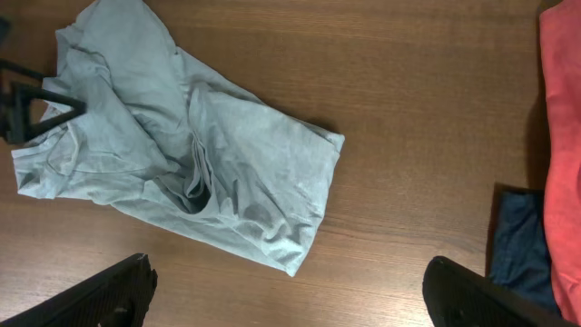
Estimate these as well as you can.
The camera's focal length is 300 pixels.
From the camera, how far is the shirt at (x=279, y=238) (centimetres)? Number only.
36.7
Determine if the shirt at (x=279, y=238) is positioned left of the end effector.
yes
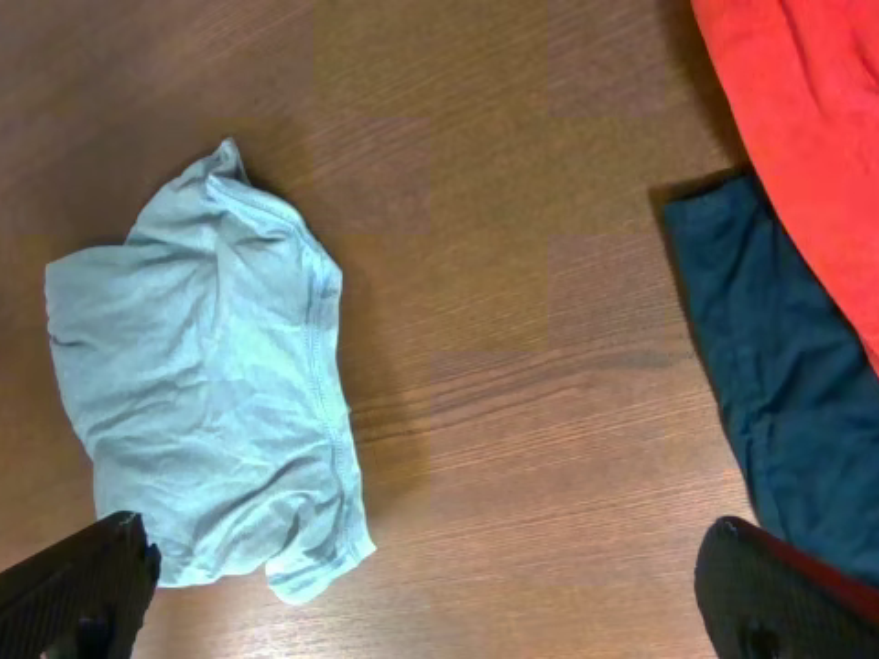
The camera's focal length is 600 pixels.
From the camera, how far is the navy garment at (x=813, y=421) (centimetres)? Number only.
30.2
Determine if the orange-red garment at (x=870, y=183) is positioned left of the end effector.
no
